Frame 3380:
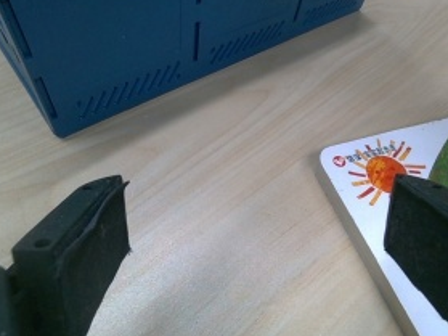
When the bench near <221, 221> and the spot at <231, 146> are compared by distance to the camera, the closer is the bench near <221, 221>.
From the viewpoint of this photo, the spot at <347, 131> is 209 millimetres away.
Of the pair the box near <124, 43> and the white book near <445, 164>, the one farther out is the white book.
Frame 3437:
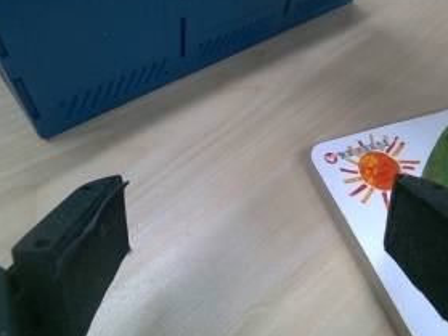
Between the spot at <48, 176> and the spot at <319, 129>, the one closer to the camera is the spot at <48, 176>.
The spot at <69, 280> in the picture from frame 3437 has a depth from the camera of 66 millimetres.
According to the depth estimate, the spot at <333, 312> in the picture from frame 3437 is 146 millimetres from the camera.
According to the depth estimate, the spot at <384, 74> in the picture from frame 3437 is 236 millimetres from the camera.
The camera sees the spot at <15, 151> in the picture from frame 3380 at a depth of 173 millimetres.
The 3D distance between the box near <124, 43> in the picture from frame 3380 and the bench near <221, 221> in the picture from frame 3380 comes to 94 millimetres.
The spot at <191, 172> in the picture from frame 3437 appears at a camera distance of 176 millimetres.
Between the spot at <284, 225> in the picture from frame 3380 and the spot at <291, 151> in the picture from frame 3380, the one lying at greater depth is the spot at <291, 151> in the picture from frame 3380.
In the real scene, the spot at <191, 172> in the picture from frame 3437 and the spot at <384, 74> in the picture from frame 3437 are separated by 153 millimetres, point to point.
